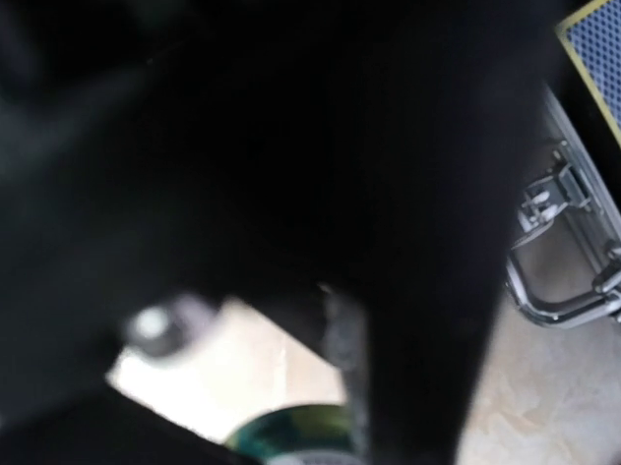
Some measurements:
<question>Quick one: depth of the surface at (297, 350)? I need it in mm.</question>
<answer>Around 180 millimeters.</answer>
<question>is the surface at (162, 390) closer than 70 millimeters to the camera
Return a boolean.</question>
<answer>False</answer>
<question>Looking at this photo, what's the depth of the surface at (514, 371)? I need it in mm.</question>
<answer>Around 193 millimeters.</answer>
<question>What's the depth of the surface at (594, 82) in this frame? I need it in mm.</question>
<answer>Around 159 millimeters.</answer>
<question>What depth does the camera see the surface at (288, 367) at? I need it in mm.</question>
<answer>Around 180 millimeters.</answer>
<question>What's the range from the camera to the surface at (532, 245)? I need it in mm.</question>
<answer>Around 188 millimeters.</answer>
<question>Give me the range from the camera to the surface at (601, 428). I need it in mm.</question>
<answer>Around 203 millimeters.</answer>
